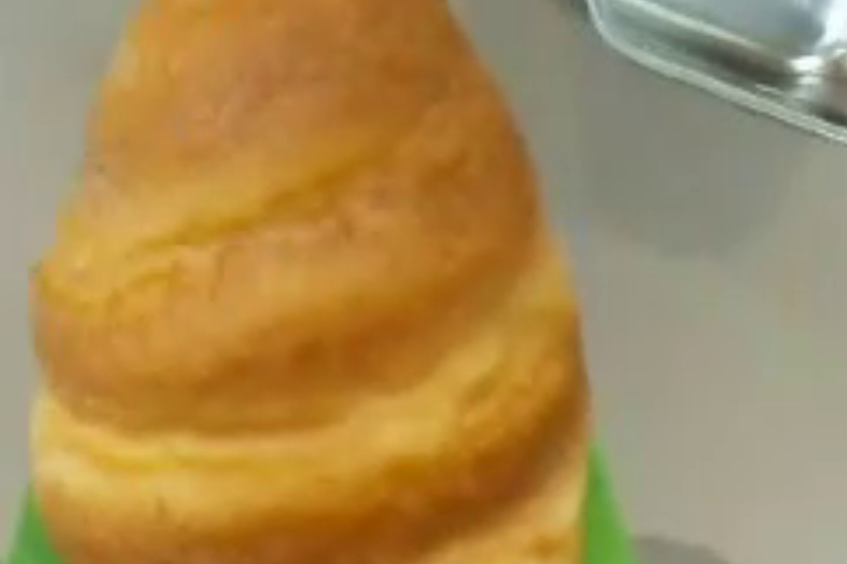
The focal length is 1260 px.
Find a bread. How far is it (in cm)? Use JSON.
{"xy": [309, 411], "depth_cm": 10.4}
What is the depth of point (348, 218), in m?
0.103
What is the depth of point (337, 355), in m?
0.103
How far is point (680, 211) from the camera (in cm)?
40.0
